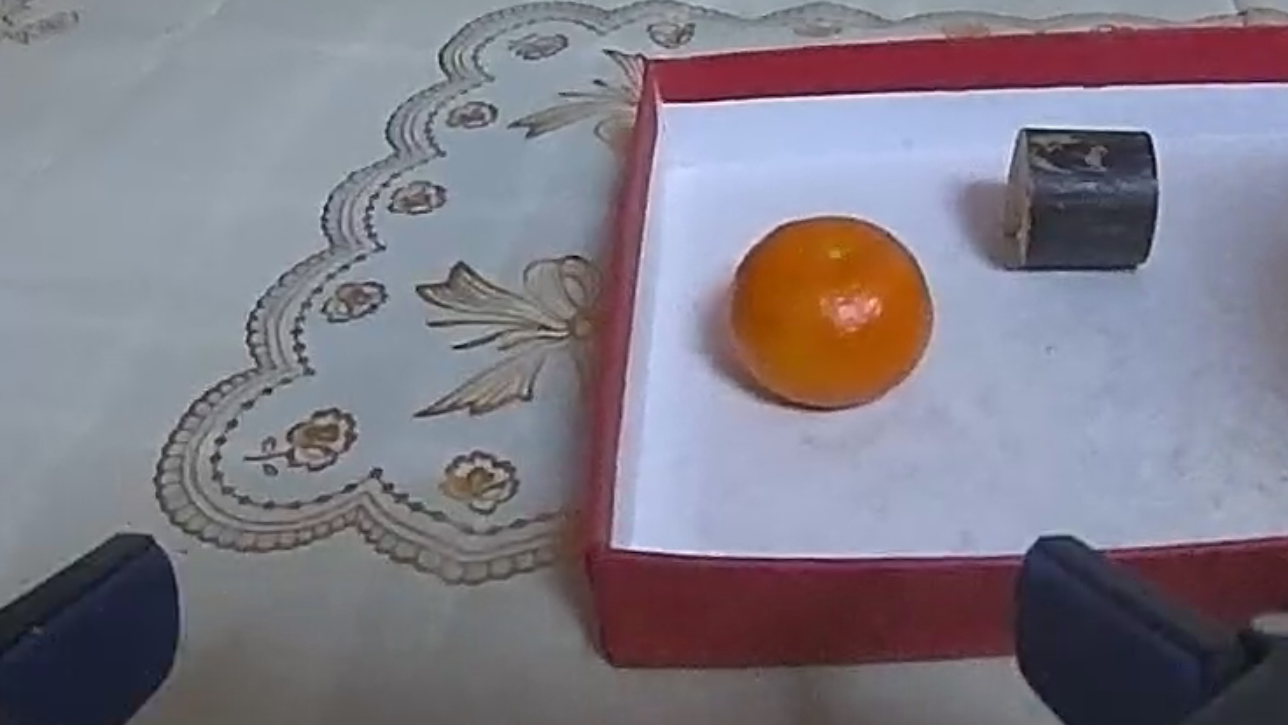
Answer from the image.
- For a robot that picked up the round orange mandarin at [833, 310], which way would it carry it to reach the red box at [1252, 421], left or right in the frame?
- right
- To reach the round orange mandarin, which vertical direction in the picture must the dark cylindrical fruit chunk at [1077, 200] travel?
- down
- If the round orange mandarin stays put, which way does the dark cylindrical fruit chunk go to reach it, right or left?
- left
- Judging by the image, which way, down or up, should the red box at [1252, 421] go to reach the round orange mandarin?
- up
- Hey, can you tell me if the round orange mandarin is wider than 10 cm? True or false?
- false
